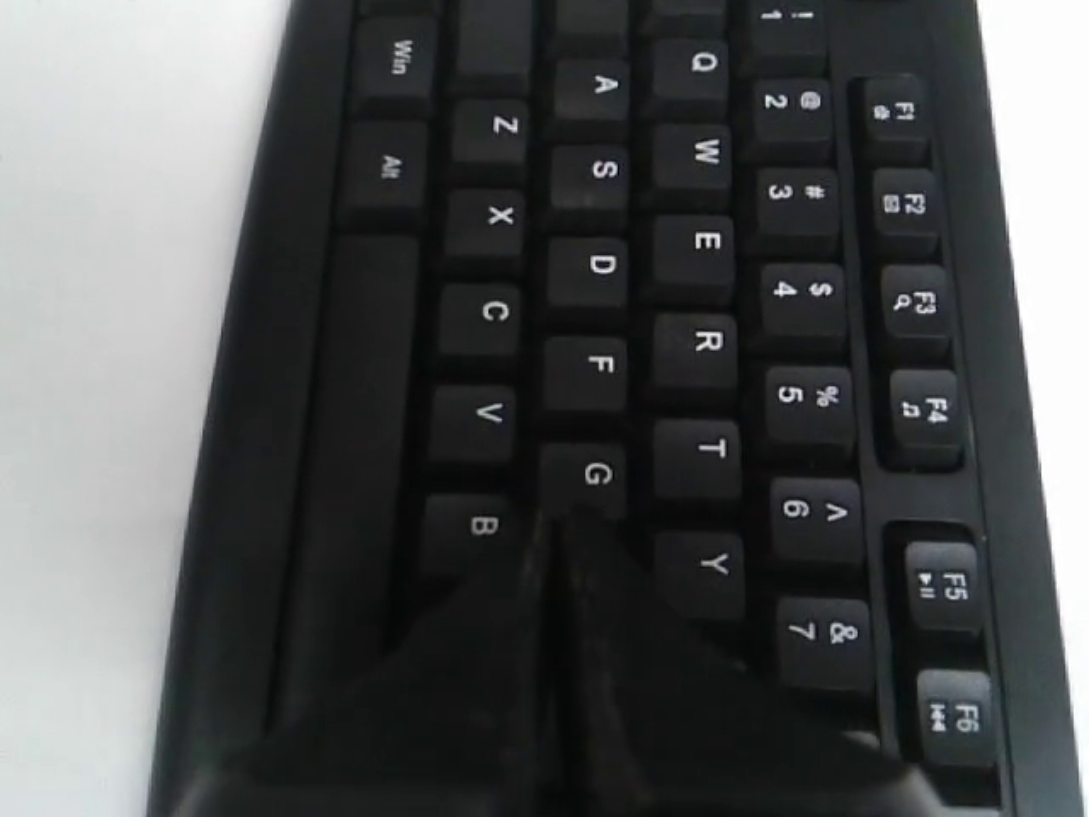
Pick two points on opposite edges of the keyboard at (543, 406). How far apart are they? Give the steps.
True span: about 14.3 cm
Endpoints: (210, 406), (1031, 408)
Apparent span = sqrt((1031 - 210)^2 + (408 - 406)^2) = 821 px
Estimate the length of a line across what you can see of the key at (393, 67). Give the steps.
True span: about 1.6 cm
Endpoints: (353, 67), (434, 67)
Apparent span = 434 - 353 = 81 px
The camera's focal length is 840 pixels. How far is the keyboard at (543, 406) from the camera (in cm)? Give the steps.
Distance from the camera = focal length * true span / apparent span = 840 * 14.3 / 821 = 14.6 cm
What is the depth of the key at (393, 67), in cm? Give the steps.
Distance from the camera = focal length * true span / apparent span = 840 * 1.6 / 81 = 16.6 cm
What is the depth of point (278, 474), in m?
0.145
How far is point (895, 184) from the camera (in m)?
0.152
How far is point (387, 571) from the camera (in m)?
0.136
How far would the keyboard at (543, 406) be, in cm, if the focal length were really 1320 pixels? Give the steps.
Distance from the camera = focal length * true span / apparent span = 1320 * 14.3 / 821 = 23.0 cm
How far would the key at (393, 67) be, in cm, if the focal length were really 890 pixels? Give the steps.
Distance from the camera = focal length * true span / apparent span = 890 * 1.6 / 81 = 17.6 cm
